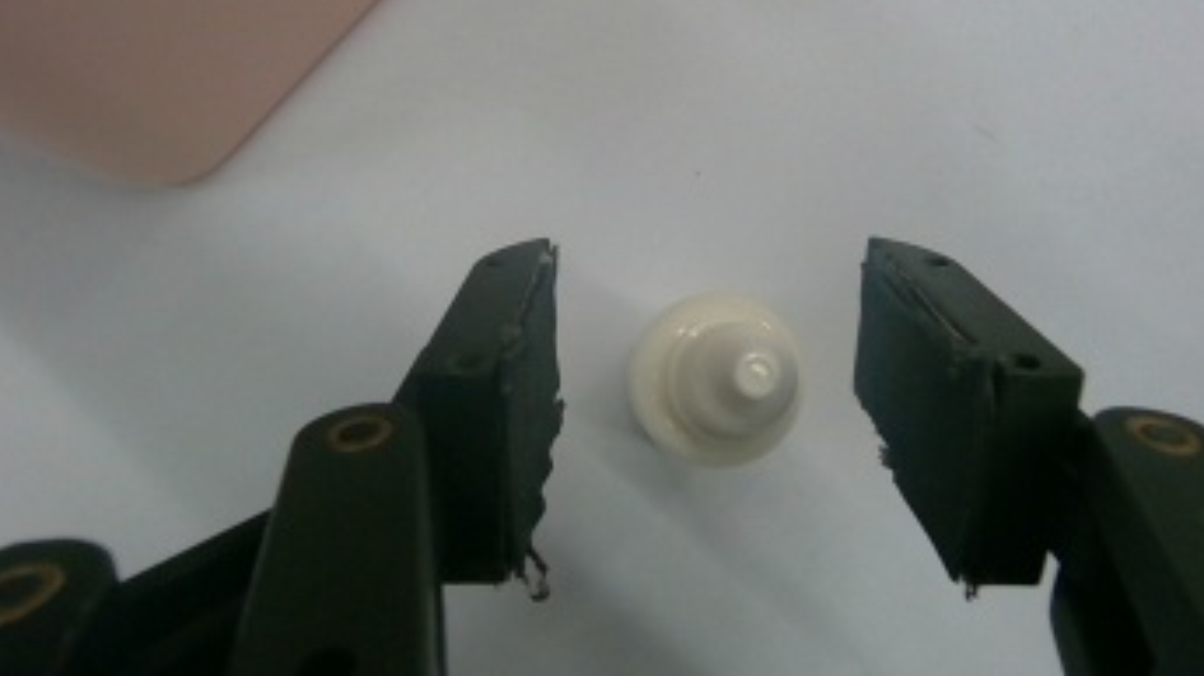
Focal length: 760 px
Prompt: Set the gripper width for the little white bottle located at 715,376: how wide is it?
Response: 4.1 centimetres

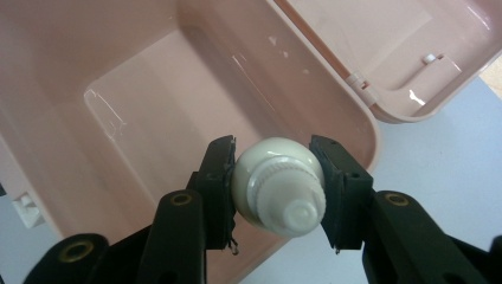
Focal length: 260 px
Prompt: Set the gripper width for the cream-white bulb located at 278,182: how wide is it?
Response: 2.8 centimetres

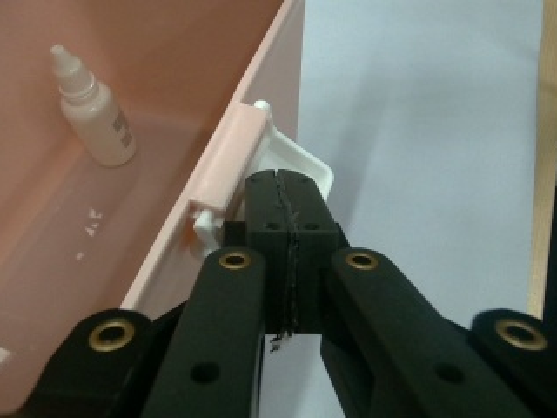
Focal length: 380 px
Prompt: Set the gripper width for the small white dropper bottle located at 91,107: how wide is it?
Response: 3.1 centimetres

